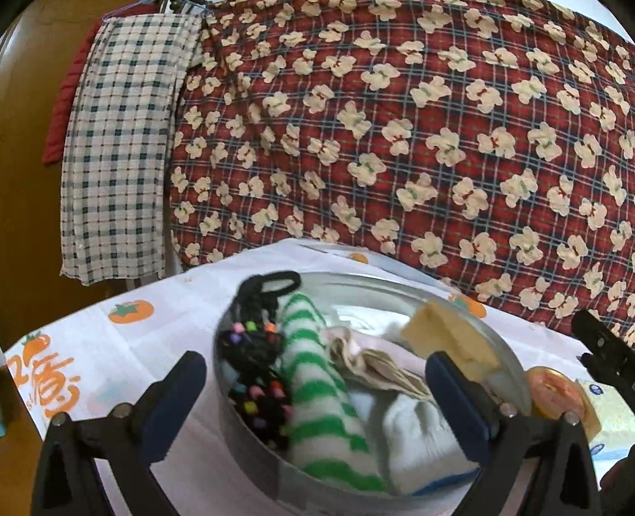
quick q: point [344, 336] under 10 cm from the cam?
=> No.
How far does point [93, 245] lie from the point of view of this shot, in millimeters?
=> Roughly 650 mm.
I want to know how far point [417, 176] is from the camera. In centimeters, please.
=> Roughly 46.2 cm.
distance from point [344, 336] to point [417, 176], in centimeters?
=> Roughly 37.8 cm.
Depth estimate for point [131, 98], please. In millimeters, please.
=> Roughly 574 mm.
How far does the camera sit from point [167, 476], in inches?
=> Roughly 4.2 in.
